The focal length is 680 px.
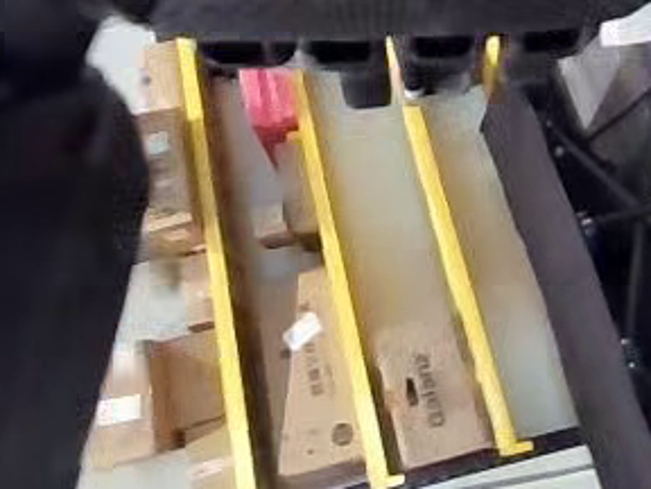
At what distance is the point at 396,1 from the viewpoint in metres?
0.07

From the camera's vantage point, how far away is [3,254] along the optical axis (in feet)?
0.25

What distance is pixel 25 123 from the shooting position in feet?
0.25

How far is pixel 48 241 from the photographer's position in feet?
0.27

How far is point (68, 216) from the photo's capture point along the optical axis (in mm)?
83

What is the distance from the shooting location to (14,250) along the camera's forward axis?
0.08 m

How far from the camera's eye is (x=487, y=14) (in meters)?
0.07

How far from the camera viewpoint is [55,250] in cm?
8.2

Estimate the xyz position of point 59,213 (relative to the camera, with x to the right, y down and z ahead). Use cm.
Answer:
(-3.2, -0.4, 8.2)

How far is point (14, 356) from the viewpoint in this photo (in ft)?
0.26

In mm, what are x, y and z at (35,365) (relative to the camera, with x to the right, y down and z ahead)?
(-34, 14, 82)
